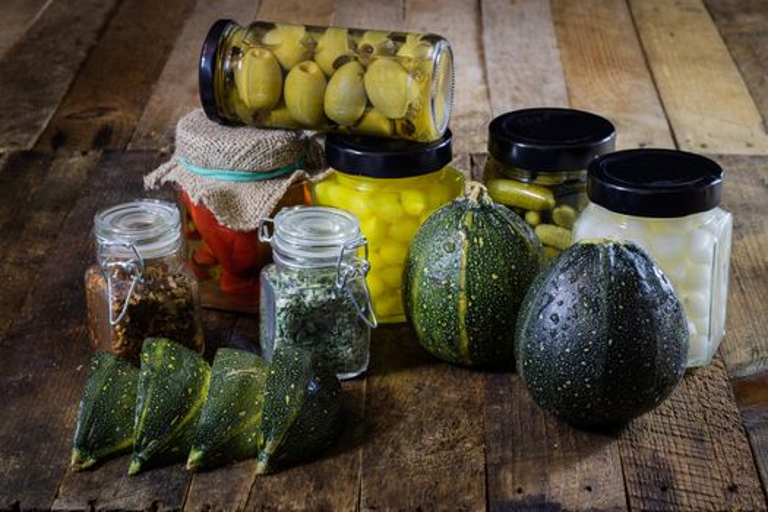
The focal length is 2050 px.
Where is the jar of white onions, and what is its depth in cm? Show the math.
Position in the image: (669, 228)
Opposite edges: (622, 151), (724, 332)
Span in the image = √((724 − 622)² + (332 − 151)²) = 208 px
Physical span ≈ 11.1 cm
Distance from the camera = focal length × physical span / span in the image = 2050 × 11.1 / 208 = 109.4 cm
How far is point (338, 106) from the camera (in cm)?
114.8
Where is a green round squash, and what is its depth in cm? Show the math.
Position in the image: (601, 335)
Opposite edges: (587, 427), (615, 242)
Span in the image = √((615 − 587)² + (427 − 242)²) = 187 px
Physical span ≈ 9.5 cm
Distance from the camera = focal length × physical span / span in the image = 2050 × 9.5 / 187 = 104.1 cm
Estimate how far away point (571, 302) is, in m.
1.032
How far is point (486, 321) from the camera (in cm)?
109.9
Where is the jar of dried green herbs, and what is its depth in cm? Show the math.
Position in the image: (318, 287)
Opposite edges: (302, 206), (340, 378)
Span in the image = √((340 − 302)² + (378 − 206)²) = 176 px
Physical span ≈ 9.4 cm
Distance from the camera = focal length × physical span / span in the image = 2050 × 9.4 / 176 = 109.5 cm
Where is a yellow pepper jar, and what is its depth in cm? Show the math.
Position in the image: (388, 201)
Opposite edges: (388, 139), (388, 322)
Span in the image = 322 − 139 = 183 px
Physical span ≈ 10.3 cm
Distance from the camera = focal length × physical span / span in the image = 2050 × 10.3 / 183 = 115.4 cm
